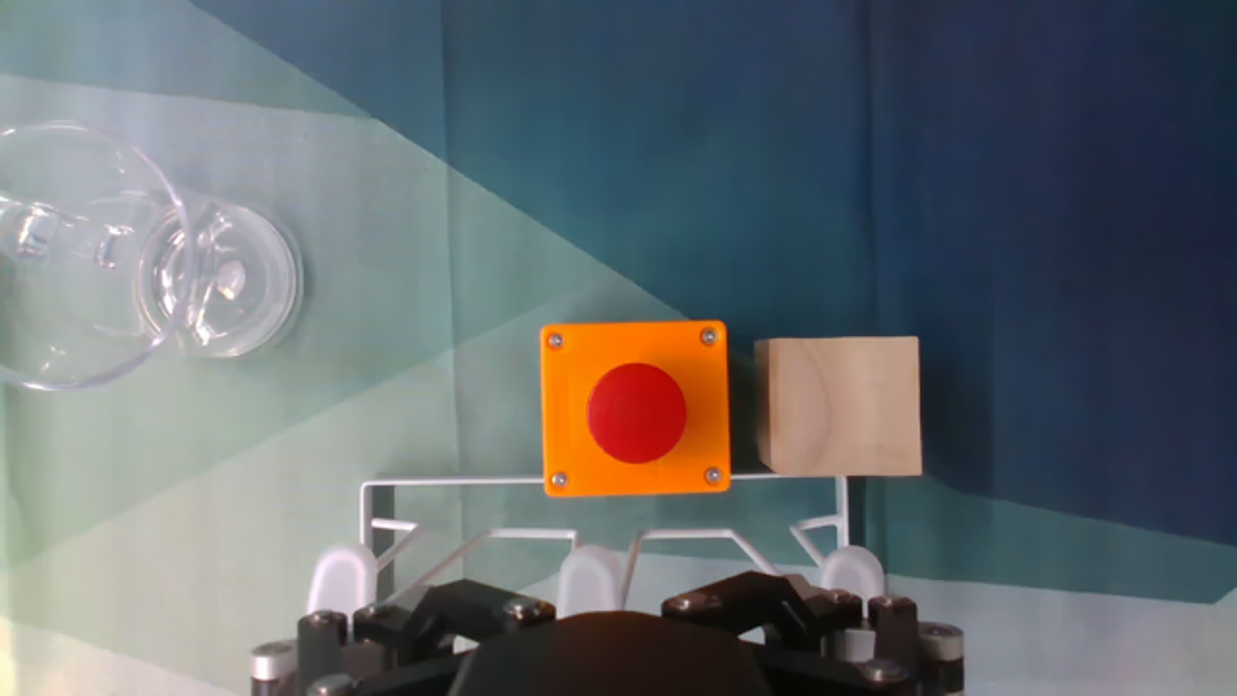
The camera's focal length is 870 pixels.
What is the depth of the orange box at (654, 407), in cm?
36.1
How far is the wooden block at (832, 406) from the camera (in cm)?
36.7
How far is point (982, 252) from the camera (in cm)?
43.5
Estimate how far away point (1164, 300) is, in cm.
43.7
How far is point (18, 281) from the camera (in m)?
0.42
